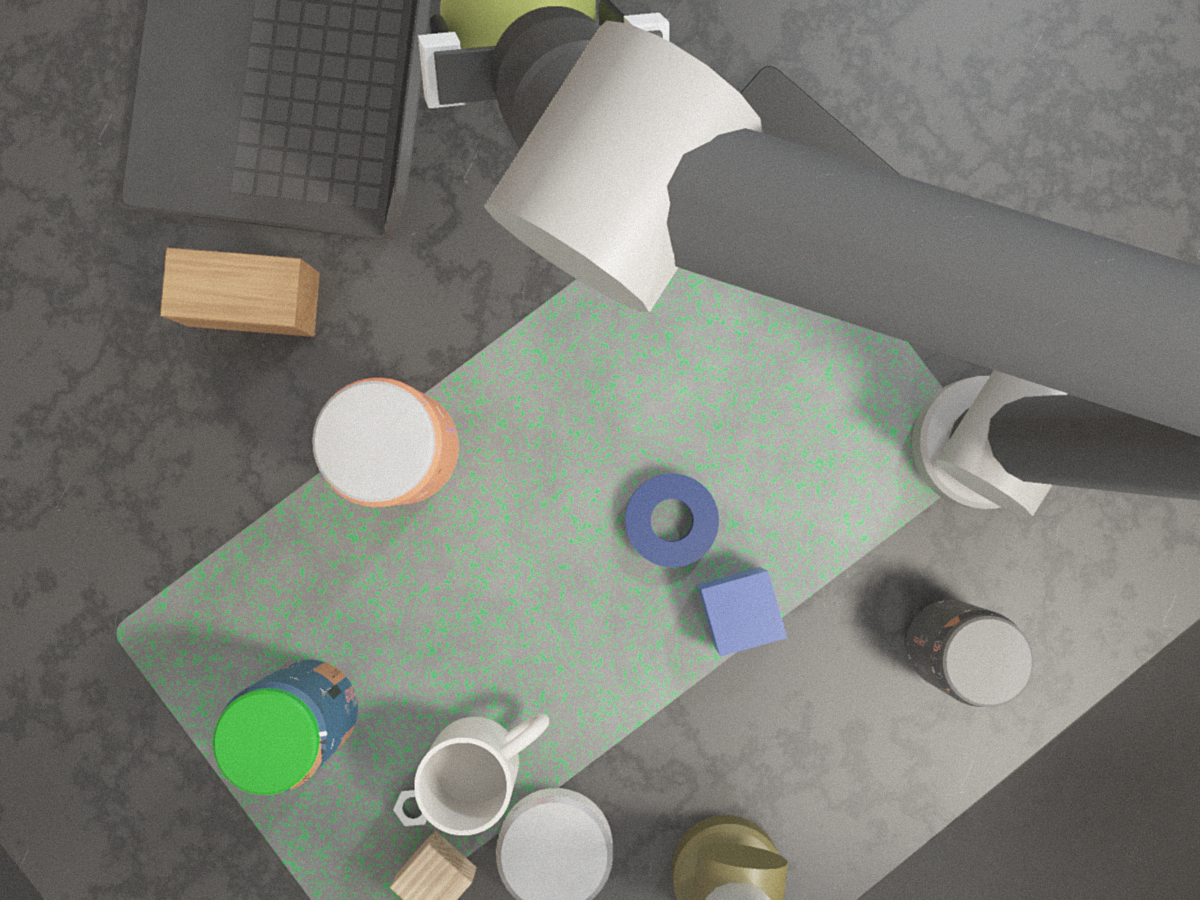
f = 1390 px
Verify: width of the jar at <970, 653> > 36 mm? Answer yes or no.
Yes
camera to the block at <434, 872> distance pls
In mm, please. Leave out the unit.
999
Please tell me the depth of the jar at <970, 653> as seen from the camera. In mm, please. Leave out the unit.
937
